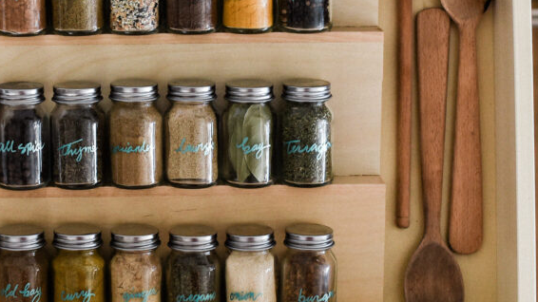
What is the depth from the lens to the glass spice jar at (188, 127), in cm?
103.9
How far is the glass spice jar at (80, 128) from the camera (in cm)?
104.1
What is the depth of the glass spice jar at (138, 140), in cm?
103.7
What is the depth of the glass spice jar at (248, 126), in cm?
103.6
